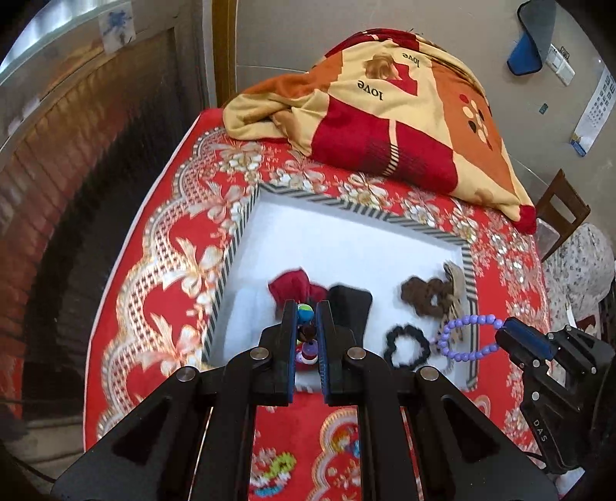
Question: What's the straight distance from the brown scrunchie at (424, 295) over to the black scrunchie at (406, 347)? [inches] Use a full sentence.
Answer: Measured point to point, the brown scrunchie at (424, 295) and the black scrunchie at (406, 347) are 2.7 in apart.

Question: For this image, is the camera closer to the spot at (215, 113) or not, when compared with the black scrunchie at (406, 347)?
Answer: Nope

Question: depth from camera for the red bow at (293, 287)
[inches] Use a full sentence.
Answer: The estimated depth of the red bow at (293, 287) from the camera is 9.5 in.

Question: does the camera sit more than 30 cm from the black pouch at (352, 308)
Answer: Nope

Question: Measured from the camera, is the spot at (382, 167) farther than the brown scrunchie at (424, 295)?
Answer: Yep

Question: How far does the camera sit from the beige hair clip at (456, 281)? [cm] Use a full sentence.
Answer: The distance between the lens and the beige hair clip at (456, 281) is 28.0 cm.

